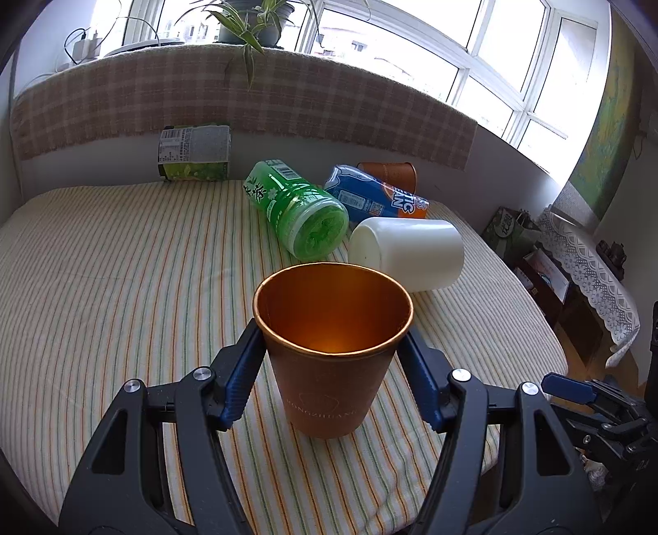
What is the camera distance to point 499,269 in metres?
0.352

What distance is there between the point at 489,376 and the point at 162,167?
0.441 meters

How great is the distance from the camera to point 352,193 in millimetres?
284

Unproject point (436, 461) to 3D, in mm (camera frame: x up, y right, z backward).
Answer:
(-144, 77, -127)

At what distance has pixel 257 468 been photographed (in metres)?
0.105

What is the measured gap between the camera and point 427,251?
0.673 ft

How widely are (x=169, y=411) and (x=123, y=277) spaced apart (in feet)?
0.558

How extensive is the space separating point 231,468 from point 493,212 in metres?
0.884

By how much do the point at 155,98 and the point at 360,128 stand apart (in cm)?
32.9

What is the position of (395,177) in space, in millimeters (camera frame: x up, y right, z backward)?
(125, 100, -361)

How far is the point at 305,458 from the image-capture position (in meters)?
0.118

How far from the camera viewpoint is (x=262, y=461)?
0.110 m

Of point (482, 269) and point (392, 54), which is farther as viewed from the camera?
point (392, 54)

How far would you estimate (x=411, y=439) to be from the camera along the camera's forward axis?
14.0 cm

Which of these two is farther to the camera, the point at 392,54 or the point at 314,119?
the point at 392,54

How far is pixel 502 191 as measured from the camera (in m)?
0.632

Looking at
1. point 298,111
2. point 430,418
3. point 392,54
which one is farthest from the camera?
point 392,54

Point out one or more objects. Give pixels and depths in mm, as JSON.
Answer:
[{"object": "white cup", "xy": [407, 253], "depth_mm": 198}, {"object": "green carton", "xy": [193, 154], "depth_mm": 264}, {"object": "striped tablecloth", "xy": [123, 267], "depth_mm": 174}, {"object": "green bottle", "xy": [298, 208], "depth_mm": 210}, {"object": "orange-brown paper cup", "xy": [333, 358], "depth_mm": 79}]
